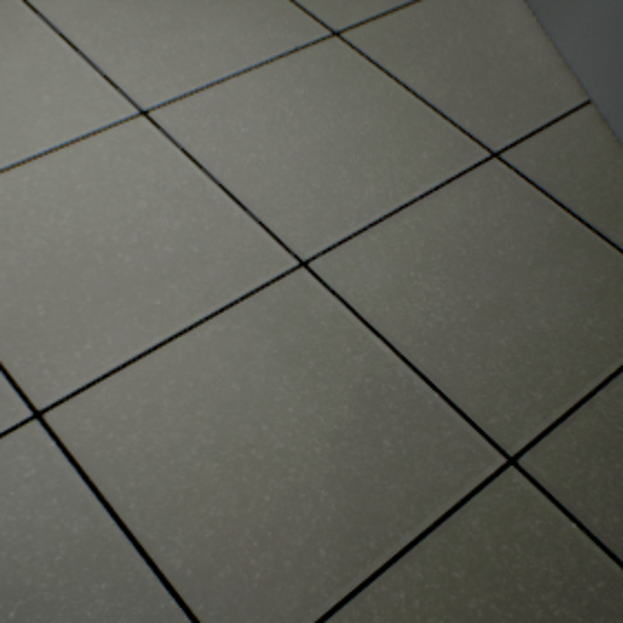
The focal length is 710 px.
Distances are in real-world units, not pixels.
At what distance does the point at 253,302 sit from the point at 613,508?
66 centimetres

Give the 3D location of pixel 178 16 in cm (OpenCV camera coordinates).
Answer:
(-29, -64, 175)

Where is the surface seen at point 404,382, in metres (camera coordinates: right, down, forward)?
(0.15, 0.12, 1.12)

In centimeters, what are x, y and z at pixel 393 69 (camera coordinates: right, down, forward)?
(19, -52, 166)

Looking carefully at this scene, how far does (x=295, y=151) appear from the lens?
4.82 ft

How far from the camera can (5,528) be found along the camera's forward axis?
3.12 feet

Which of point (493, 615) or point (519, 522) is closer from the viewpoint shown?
point (493, 615)

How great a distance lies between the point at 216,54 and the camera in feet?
5.45

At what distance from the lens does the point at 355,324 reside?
3.92ft

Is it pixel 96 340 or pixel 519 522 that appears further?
pixel 96 340

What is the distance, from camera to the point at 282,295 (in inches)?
48.5

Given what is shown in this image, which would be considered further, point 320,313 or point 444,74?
point 444,74

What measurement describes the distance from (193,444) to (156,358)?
0.17m

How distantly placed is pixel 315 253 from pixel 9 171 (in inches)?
22.9

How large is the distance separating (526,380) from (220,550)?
557 mm

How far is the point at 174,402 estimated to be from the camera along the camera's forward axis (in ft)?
3.57

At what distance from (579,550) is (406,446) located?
0.29 m

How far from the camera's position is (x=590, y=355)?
3.84ft

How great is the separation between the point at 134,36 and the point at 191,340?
84 centimetres

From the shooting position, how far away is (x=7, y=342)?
3.78 ft

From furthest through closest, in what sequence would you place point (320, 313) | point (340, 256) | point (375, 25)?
point (375, 25) > point (340, 256) > point (320, 313)

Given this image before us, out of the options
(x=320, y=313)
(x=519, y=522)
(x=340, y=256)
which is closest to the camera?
(x=519, y=522)

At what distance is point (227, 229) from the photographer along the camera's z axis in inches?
52.2
